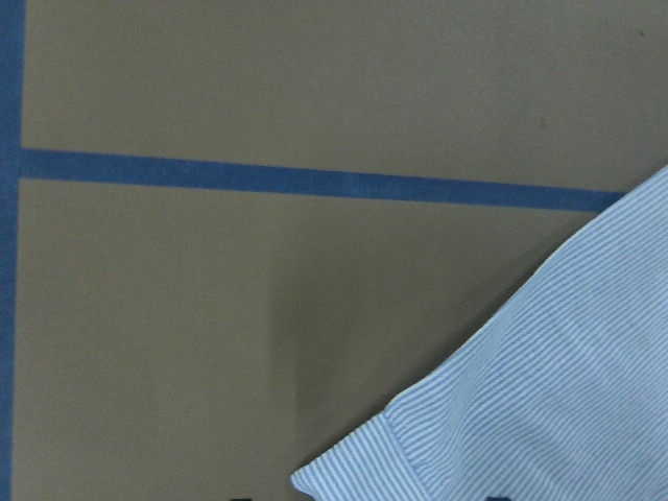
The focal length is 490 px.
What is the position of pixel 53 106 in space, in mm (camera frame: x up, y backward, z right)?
(49, -163, -95)

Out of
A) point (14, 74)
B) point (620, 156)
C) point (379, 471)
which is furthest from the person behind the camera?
point (620, 156)

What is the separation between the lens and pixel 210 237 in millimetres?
178

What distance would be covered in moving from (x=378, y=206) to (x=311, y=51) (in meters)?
0.065

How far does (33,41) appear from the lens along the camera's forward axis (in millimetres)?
161

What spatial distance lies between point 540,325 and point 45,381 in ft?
0.637

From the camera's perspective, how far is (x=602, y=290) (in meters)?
0.221

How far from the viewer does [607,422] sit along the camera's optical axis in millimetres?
224

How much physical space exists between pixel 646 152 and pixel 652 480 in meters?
0.158

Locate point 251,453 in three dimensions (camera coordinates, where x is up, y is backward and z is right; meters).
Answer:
(-0.076, -0.184, -0.032)

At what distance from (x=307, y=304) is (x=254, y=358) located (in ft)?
0.094

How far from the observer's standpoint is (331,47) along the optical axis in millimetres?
188

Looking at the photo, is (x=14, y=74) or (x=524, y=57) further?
(x=524, y=57)

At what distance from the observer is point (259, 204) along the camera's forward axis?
18.2 centimetres

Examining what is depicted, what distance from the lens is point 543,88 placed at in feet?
0.700

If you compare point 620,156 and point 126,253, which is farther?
point 620,156

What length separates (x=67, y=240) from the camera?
166 mm

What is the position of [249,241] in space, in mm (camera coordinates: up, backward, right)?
(4, -182, -32)

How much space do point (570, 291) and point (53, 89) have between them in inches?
8.62

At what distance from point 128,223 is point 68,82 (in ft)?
0.168

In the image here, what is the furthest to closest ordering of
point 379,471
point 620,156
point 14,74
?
1. point 620,156
2. point 379,471
3. point 14,74

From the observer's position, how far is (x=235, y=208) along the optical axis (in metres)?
0.180

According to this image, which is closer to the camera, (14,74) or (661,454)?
(14,74)
